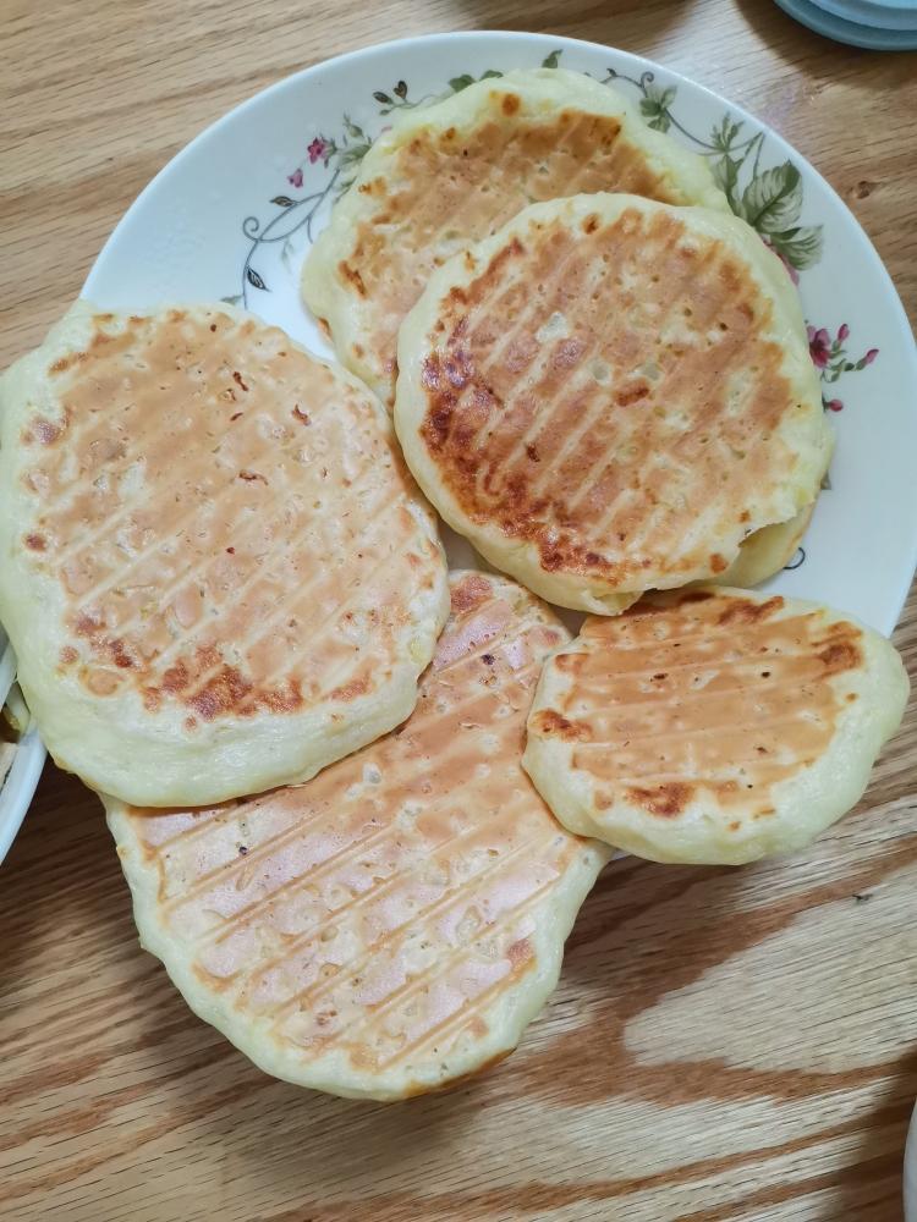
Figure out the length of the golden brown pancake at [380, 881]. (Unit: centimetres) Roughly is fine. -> 12 centimetres
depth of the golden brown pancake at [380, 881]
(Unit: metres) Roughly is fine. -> 0.34 metres
